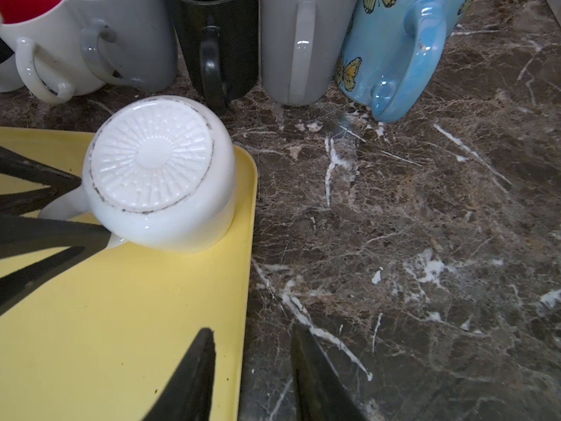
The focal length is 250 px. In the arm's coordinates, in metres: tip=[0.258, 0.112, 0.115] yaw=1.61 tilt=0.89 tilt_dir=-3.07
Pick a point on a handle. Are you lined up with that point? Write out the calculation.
Handle: at (392, 104)
Spot straight below the gripper: (257, 327)
Gap right in the image ≈ 0.112 m
Gap up in the image ≈ 0.152 m
Image right, in the arm's axes = (cos(yaw), sin(yaw)) = (cos(1.61), sin(1.61)) = (-0.039, 0.999)
Image up, in the arm's axes = (-sin(yaw), cos(yaw)) = (-0.999, -0.039)
Move = gap right * image right + gap up * image up = 0.112 * (-0.039, 0.999) + 0.152 * (-0.999, -0.039) = (-0.156, 0.106) m
Target = tip + move = (0.258, 0.112) + (-0.156, 0.106) = (0.102, 0.218) m
Length of the move = sqrt((-0.156)^2 + 0.106^2) = 0.189 m
Lined up (within 0.02 m)? 0.189 >= 0.02, so no
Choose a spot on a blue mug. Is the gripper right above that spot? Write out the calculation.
Blue mug: at (406, 15)
Spot straight below the gripper: (257, 327)
Gap right in the image ≈ 0.114 m
Gap up in the image ≈ 0.192 m
Image right, in the arm's axes = (cos(yaw), sin(yaw)) = (cos(1.61), sin(1.61)) = (-0.039, 0.999)
Image up, in the arm's axes = (-sin(yaw), cos(yaw)) = (-0.999, -0.039)
Move = gap right * image right + gap up * image up = 0.114 * (-0.039, 0.999) + 0.192 * (-0.999, -0.039) = (-0.196, 0.106) m
Target = tip + move = (0.258, 0.112) + (-0.196, 0.106) = (0.062, 0.218) m
Length of the move = sqrt((-0.196)^2 + 0.106^2) = 0.223 m
Lined up (within 0.02 m)? 0.223 >= 0.02, so no
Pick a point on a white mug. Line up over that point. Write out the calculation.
White mug: at (159, 170)
Spot straight below the gripper: (257, 327)
Gap right in the image ≈ -0.053 m
Gap up in the image ≈ 0.079 m
Image right, in the arm's axes = (cos(yaw), sin(yaw)) = (cos(1.61), sin(1.61)) = (-0.039, 0.999)
Image up, in the arm's axes = (-sin(yaw), cos(yaw)) = (-0.999, -0.039)
Move = gap right * image right + gap up * image up = -0.053 * (-0.039, 0.999) + 0.079 * (-0.999, -0.039) = (-0.077, -0.056) m
Target = tip + move = (0.258, 0.112) + (-0.077, -0.056) = (0.181, 0.056) m
Length of the move = sqrt((-0.077)^2 + (-0.056)^2) = 0.095 m
Lined up already (within 0.02 m)? 0.095 >= 0.02, so no
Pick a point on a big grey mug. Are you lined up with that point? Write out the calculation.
Big grey mug: at (306, 8)
Spot straight below the gripper: (257, 327)
Gap right in the image ≈ 0.039 m
Gap up in the image ≈ 0.190 m
Image right, in the arm's axes = (cos(yaw), sin(yaw)) = (cos(1.61), sin(1.61)) = (-0.039, 0.999)
Image up, in the arm's axes = (-sin(yaw), cos(yaw)) = (-0.999, -0.039)
Move = gap right * image right + gap up * image up = 0.039 * (-0.039, 0.999) + 0.190 * (-0.999, -0.039) = (-0.191, 0.032) m
Target = tip + move = (0.258, 0.112) + (-0.191, 0.032) = (0.067, 0.144) m
Length of the move = sqrt((-0.191)^2 + 0.032^2) = 0.194 m
Lined up (within 0.02 m)? 0.194 >= 0.02, so no
